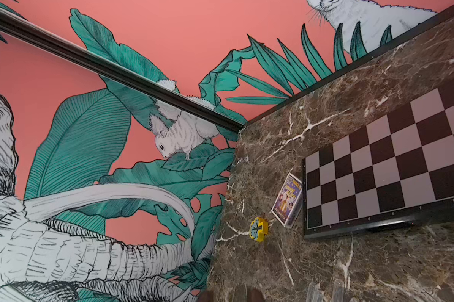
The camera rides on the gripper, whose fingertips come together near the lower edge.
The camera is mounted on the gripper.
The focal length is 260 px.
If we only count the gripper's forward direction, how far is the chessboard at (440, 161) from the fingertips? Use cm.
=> 18.9
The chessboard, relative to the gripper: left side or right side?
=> right
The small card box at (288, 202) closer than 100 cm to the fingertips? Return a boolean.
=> true
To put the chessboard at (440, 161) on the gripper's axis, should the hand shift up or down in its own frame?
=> down
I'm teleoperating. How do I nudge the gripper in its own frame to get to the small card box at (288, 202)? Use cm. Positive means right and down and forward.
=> [11.7, 22.3, 34.8]
